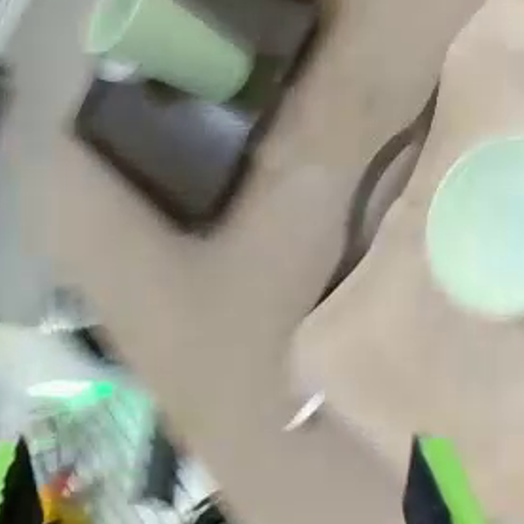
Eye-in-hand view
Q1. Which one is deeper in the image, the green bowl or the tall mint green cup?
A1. The tall mint green cup.

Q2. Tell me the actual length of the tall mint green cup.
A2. 173 millimetres.

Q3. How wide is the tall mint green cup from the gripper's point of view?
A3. 77 millimetres.

